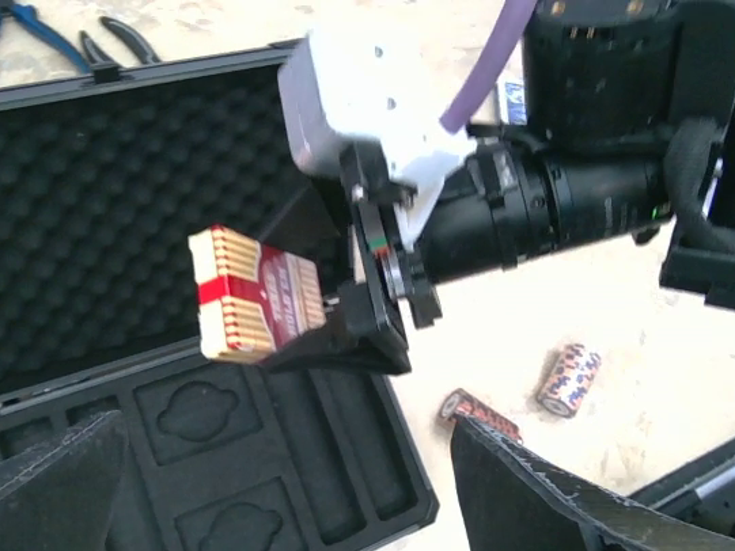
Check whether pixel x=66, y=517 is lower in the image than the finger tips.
yes
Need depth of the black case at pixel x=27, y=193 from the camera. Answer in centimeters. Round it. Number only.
40
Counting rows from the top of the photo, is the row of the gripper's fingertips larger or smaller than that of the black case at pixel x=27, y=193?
larger
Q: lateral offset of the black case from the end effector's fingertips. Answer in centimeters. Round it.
19 to the left
